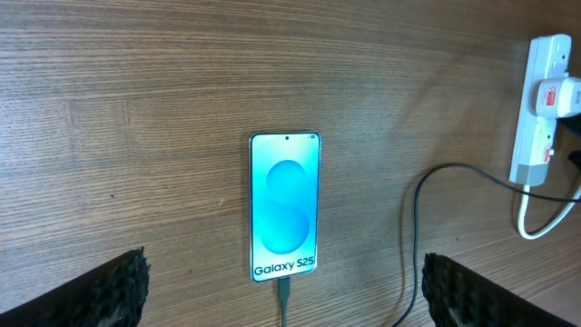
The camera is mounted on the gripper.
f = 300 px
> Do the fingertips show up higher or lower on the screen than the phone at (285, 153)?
lower
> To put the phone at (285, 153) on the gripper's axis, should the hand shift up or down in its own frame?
down
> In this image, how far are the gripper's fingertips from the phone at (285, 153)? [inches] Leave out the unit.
7.2
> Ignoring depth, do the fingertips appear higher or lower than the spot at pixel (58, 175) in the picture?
lower
